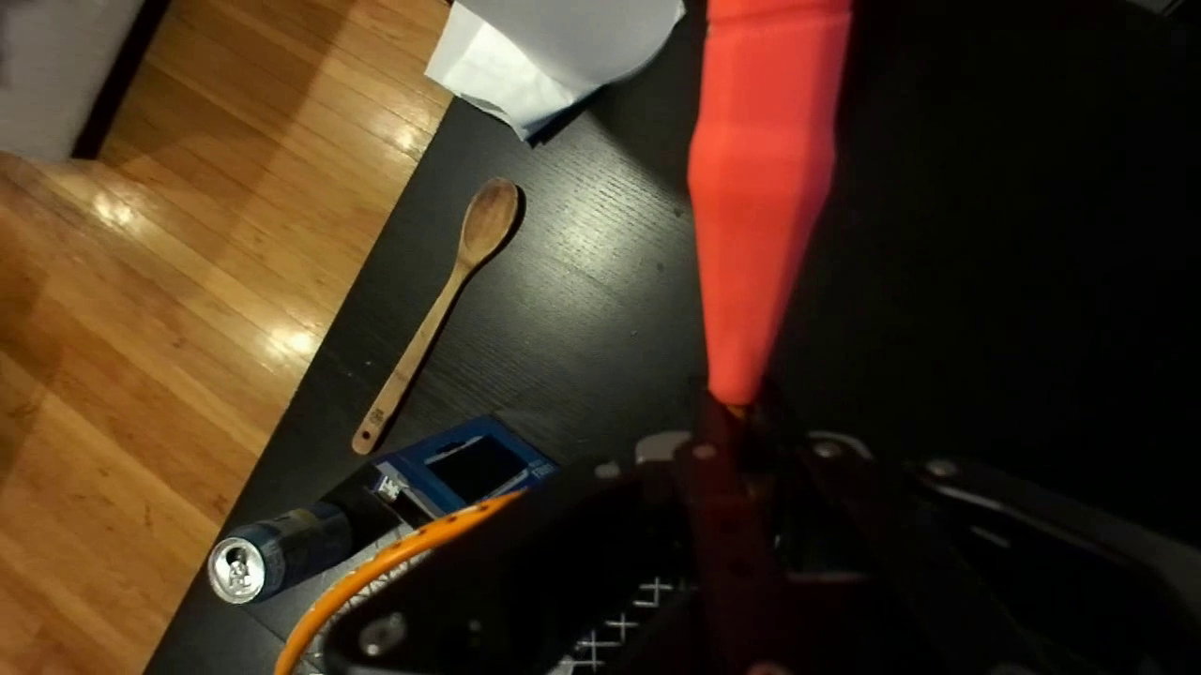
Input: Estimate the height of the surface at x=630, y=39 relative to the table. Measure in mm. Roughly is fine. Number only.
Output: 32
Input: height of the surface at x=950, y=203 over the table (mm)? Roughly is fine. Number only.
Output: 0
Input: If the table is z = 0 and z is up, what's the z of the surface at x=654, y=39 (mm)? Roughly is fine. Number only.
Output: 16
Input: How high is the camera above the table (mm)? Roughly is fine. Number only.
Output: 606
